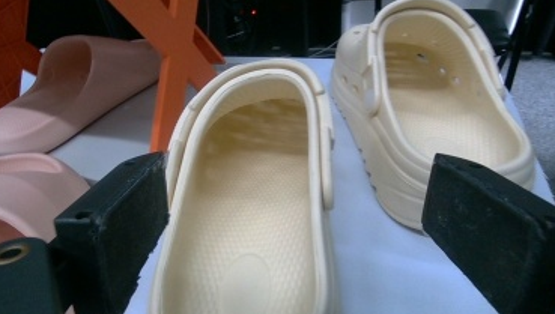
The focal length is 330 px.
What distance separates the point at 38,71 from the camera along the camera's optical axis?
1.224 ft

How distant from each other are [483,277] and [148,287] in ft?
0.580

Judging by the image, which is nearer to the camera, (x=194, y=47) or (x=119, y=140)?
(x=194, y=47)

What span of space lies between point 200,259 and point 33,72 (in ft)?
1.217

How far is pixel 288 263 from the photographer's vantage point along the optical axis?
0.525 feet

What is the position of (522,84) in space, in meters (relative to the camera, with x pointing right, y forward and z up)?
(1.181, 1.621, 0.349)

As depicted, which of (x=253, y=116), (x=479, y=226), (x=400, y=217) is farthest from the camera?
(x=253, y=116)

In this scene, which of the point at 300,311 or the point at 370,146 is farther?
the point at 370,146

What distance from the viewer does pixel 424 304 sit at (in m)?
0.172

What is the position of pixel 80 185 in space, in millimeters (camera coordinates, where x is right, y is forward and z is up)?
(-147, 236, -21)

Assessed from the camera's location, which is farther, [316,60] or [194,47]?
[316,60]

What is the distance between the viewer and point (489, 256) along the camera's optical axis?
0.076 metres

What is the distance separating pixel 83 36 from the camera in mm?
361

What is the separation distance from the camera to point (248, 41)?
78.47 inches

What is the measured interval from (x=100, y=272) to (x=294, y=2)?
74.55 inches

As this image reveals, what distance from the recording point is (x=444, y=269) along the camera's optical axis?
0.187 m

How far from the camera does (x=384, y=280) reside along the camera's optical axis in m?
0.185

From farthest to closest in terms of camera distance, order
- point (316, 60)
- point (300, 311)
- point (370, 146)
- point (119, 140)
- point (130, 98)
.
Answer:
point (316, 60)
point (130, 98)
point (119, 140)
point (370, 146)
point (300, 311)

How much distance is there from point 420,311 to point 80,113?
0.356 metres

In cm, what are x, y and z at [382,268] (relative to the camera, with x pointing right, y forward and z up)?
(6.1, 19.2, -6.4)

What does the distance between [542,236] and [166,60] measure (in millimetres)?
269

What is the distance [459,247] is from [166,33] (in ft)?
0.838

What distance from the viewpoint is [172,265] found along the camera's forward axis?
0.152 metres
